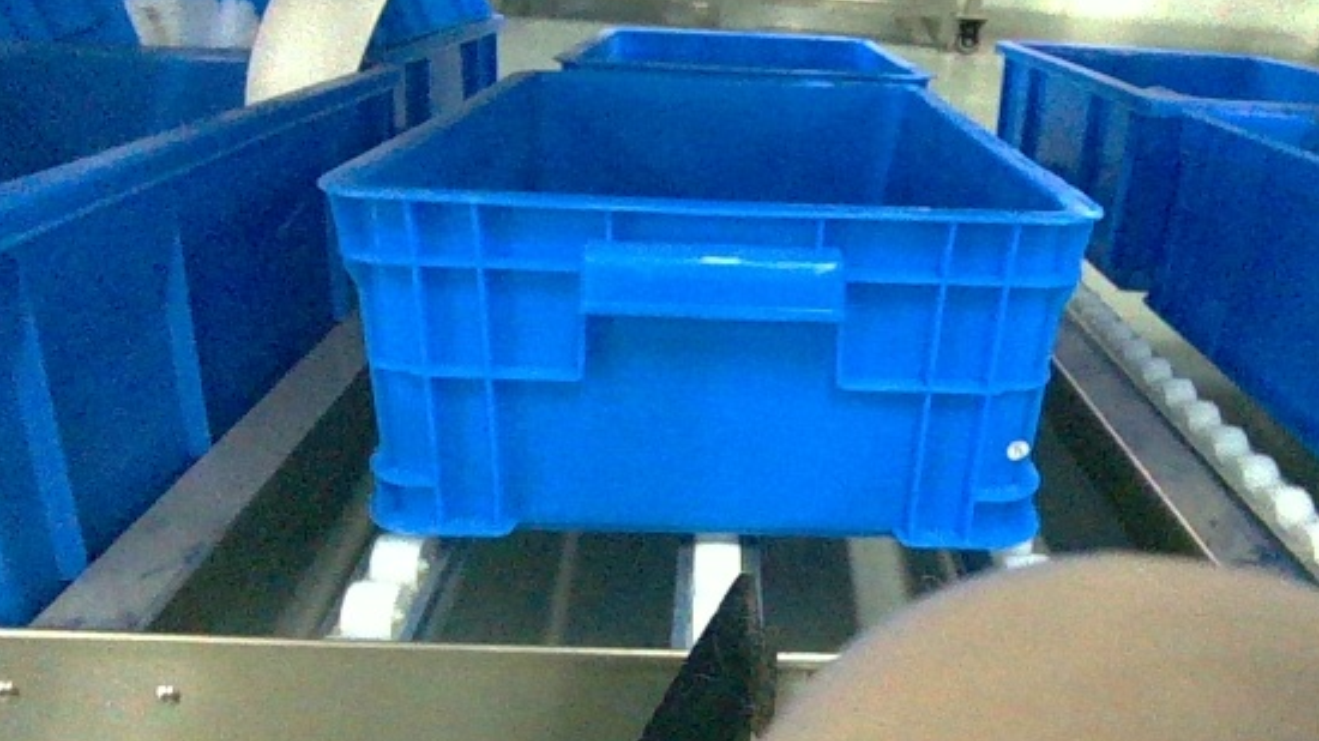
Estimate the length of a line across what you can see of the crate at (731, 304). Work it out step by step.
Actual size ≈ 28.7 cm
Endpoints: (358, 296), (1063, 312)
Size in pixels = √((1063 − 358)² + (312 − 296)²) = 705 px
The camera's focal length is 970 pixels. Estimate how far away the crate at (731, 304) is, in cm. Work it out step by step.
Distance = focal length × actual size / size in pixels = 970 × 28.7 / 705 = 39.5 cm
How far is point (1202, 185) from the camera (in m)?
0.708
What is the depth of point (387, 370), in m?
0.402
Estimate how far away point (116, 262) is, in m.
0.389
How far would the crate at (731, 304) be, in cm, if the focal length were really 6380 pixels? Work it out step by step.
Distance = focal length × actual size / size in pixels = 6380 × 28.7 / 705 = 259.7 cm
